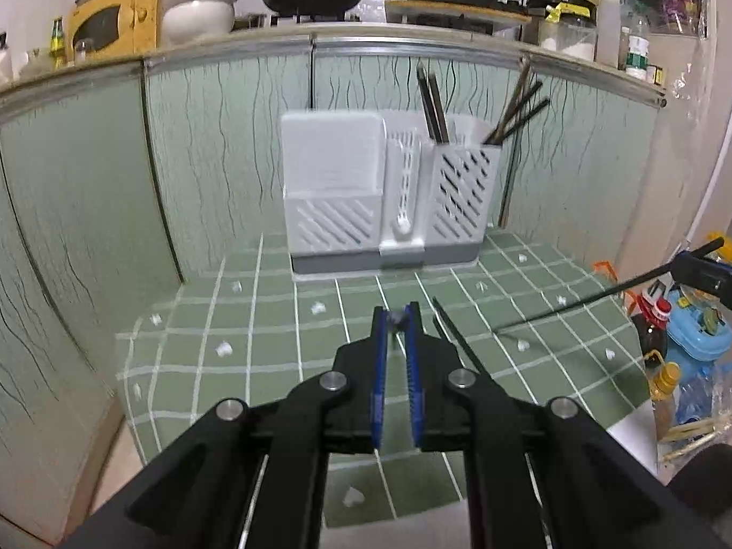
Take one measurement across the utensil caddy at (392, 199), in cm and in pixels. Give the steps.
True span ≈ 18.8 cm
Edges: (389, 111), (396, 266)
Apparent span = √((396 - 389)² + (266 - 111)²) = 155 px
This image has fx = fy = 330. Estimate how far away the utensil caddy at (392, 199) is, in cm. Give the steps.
Depth = focal length · true span / apparent span = 330 · 18.8 / 155 = 40.0 cm
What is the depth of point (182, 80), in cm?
58.6
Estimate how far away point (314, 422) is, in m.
0.059
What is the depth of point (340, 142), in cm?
32.3
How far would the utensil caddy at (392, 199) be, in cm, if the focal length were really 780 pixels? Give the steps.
Depth = focal length · true span / apparent span = 780 · 18.8 / 155 = 94.6 cm
